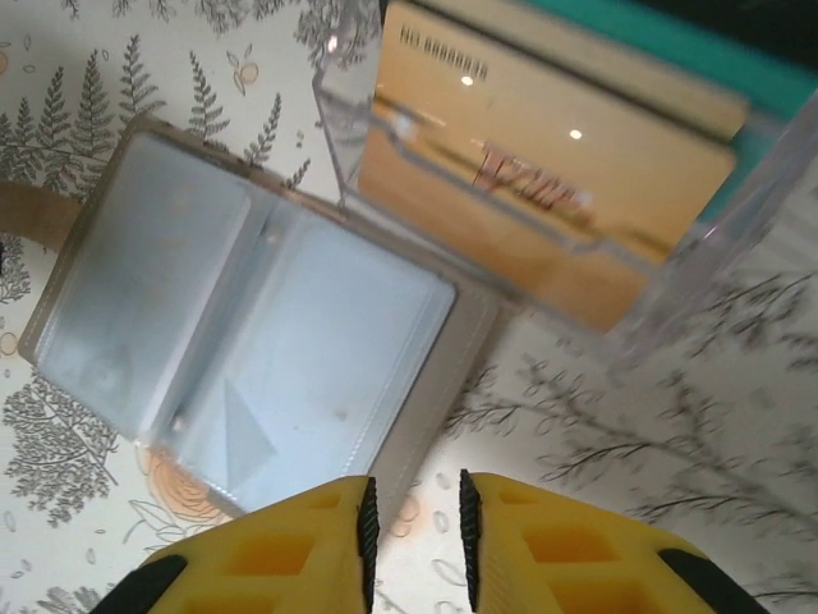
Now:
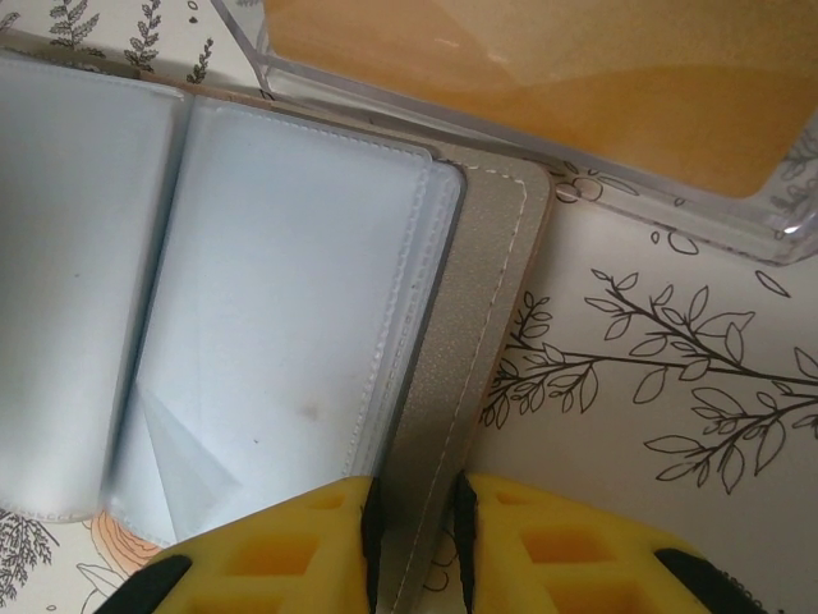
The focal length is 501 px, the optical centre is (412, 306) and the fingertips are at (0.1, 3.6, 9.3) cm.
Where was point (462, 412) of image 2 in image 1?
[430, 426]
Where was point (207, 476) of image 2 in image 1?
[258, 445]
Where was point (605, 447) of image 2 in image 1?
[515, 457]
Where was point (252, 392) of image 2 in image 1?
[300, 396]
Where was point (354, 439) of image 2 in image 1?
[364, 435]
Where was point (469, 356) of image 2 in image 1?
[440, 394]
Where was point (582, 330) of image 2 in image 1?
[511, 388]
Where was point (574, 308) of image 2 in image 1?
[508, 375]
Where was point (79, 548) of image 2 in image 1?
[135, 488]
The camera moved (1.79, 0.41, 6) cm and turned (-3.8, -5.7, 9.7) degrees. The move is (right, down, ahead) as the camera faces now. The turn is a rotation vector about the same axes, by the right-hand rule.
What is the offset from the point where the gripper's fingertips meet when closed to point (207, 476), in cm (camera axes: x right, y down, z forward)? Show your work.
Match in image 1: (258, 445)
Lens distortion: small
With the camera's turn undone = (258, 445) rotated by (3.8, 5.7, -9.7) degrees = (335, 426)
Shift in x = 335 - 207 = 128 px
Pixels from centre = 335 - 412 = -77 px
Depth = (focal length * move right - pixels from centre * move ahead) / shift = (501 * 1.79 - (-77) * 6) / 128 = (896.79 - (-462)) / 128 = 1358.79 / 128 = 10.6 cm
Right of the camera = (x - centre x) * depth / focal length = (207 - 412) * 10.6 / 501 = -4.3 cm
Down from the camera = (y - centre y) * depth / focal length = (476 - 306) * 10.6 / 501 = 3.6 cm
Offset = (right, down, depth) - fingertips = (-4.3, 3.6, 10.6) - (0.1, 3.6, 9.3) = (-4.4, 0.0, 1.3) cm
Would closing now pinch that exact spot? maybe
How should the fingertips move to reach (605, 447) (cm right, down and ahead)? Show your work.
Match in image 1: (515, 457)
Lens distortion: small
With the camera's turn undone = (515, 457) rotated by (3.8, 5.7, -9.7) degrees = (588, 401)
Shift in y = 401 - 447 = -46 px
Pixels from centre = 401 - 306 = 95 px
Depth = (focal length * move down - pixels from centre * move ahead) / shift = (501 * 0.41 - 95 * 6) / (-46) = (205.41 - 570) / (-46) = -364.59 / (-46) = 7.9 cm
Right of the camera = (x - centre x) * depth / focal length = (605 - 412) * 7.9 / 501 = 3.0 cm
Down from the camera = (y - centre y) * depth / focal length = (447 - 306) * 7.9 / 501 = 2.2 cm
Offset = (right, down, depth) - fingertips = (3.0, 2.2, 7.9) - (0.1, 3.6, 9.3) = (2.9, -1.4, -1.4) cm
Would closing now pinch that exact spot? maybe
